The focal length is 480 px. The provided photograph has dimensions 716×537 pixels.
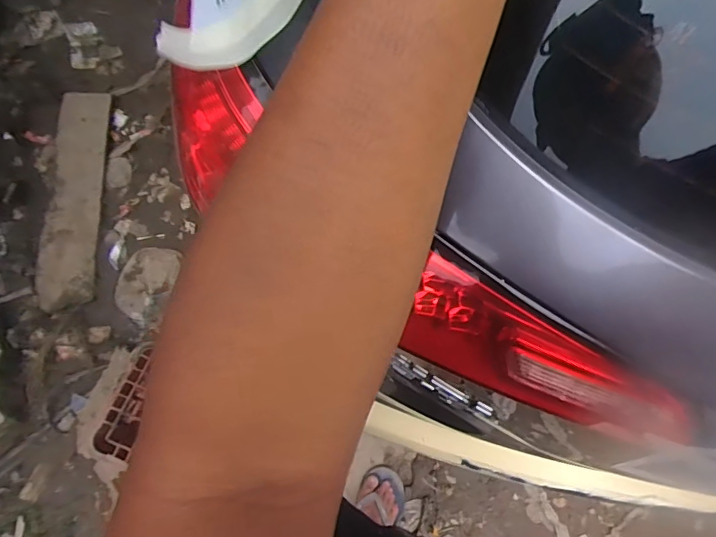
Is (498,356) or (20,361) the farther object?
(20,361)

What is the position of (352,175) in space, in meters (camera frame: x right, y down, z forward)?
(-0.002, -0.029, 0.152)

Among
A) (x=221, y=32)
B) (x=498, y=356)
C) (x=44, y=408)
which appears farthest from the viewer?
(x=44, y=408)

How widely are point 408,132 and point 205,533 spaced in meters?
0.14

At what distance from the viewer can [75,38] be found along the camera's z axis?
1.52 m

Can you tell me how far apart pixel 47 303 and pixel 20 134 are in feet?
1.74

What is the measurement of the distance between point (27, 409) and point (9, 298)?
31.3 centimetres

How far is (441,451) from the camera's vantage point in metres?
0.79

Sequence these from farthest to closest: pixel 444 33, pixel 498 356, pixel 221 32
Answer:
pixel 498 356
pixel 221 32
pixel 444 33

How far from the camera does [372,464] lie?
1.28 m

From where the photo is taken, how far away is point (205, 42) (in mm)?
210

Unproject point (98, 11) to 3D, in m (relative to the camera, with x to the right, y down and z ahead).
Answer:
(-0.823, -0.816, 1.534)

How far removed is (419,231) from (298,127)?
0.06m

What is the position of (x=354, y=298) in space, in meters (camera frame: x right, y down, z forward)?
(-0.001, 0.011, 0.168)

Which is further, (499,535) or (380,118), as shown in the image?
(499,535)

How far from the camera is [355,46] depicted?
14.2cm

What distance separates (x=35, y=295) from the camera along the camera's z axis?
4.206 ft

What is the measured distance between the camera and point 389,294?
0.571 ft

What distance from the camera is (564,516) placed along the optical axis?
1.28 meters

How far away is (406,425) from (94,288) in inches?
38.59

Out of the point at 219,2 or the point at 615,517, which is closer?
the point at 219,2

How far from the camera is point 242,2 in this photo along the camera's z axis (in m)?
0.20

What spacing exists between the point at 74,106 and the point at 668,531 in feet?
6.70
